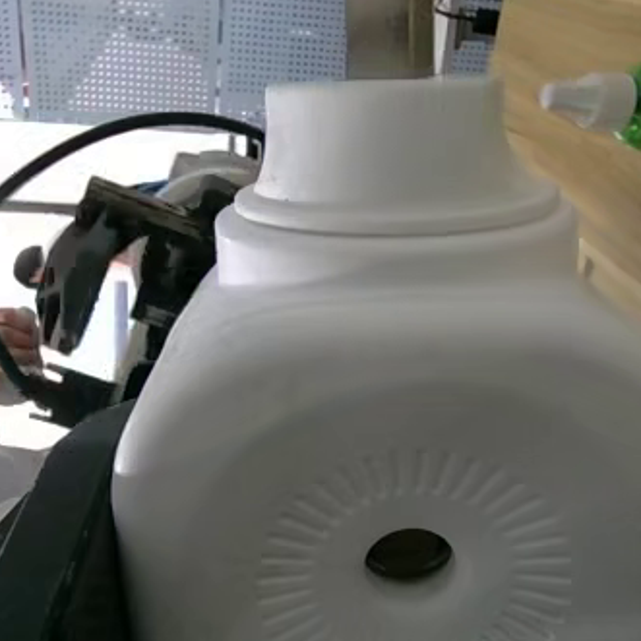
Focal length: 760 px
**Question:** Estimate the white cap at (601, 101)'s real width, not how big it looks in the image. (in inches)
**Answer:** 1.0

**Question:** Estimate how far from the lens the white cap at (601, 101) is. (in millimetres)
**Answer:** 365

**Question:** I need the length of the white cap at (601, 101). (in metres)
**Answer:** 0.047

